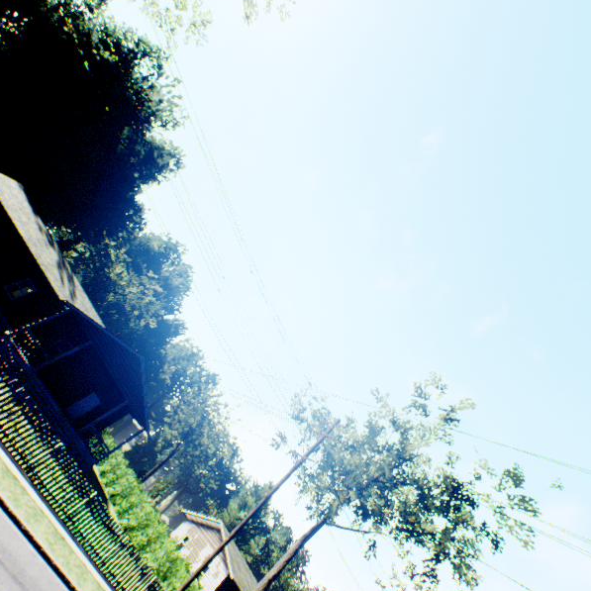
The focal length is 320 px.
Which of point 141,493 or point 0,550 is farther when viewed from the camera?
point 141,493

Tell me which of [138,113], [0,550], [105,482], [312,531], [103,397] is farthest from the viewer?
[138,113]

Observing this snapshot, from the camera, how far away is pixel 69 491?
1181 cm

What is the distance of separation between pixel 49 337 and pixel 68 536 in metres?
17.6

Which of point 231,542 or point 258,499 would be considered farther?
point 258,499

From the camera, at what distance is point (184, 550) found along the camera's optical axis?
3327 cm

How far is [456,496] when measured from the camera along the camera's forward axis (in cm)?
2117

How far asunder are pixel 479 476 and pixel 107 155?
5486cm

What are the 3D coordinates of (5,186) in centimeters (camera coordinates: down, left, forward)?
(-796, 2131, 2345)

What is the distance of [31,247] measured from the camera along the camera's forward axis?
22609mm

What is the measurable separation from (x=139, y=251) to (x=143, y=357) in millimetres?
65173

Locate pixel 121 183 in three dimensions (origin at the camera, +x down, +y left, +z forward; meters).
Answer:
(-16.43, 25.70, 47.07)

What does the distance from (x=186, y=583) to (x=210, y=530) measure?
27.1m

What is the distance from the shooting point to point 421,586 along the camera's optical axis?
125 ft

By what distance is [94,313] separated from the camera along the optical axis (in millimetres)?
29516

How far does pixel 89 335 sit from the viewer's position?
21.4 meters

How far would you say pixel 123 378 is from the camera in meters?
22.6

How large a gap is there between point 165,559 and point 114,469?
15163 millimetres

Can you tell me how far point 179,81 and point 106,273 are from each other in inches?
1404

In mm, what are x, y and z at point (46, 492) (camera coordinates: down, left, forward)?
(7157, 9046, 11366)

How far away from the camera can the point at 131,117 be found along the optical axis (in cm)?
4839

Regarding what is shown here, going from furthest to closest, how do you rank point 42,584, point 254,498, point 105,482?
1. point 254,498
2. point 105,482
3. point 42,584

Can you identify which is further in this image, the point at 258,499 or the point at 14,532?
the point at 258,499
